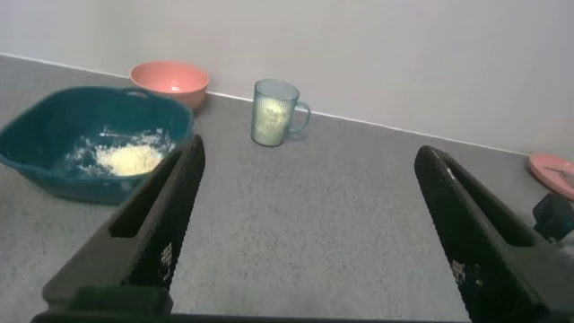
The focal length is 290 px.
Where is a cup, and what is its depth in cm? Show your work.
Position in the image: (273, 124)
Edges: (278, 144), (284, 82)
Apparent span = sqrt((284 - 278)**2 + (144 - 82)**2) = 62 px
True span ~ 12.5 cm
Depth = focal length * true span / apparent span = 290 * 12.5 / 62 = 58.5 cm
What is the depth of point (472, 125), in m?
0.759
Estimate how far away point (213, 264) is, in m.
0.362
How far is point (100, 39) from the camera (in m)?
0.635
